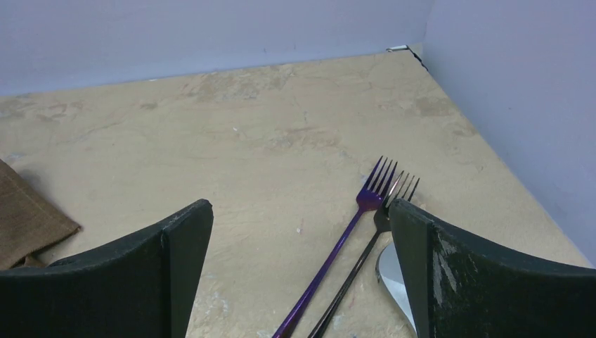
[INFO] remaining TCP advance to the purple fork located at (x=344, y=239): 40 mm
[INFO] the darker fork located at (x=365, y=253) horizontal offset from tool tip: Right by 54 mm
[INFO] the shiny spoon bowl located at (x=393, y=278) left-right relation to gripper: Right
[INFO] the purple fork located at (x=344, y=239) left-right relation to gripper: Right
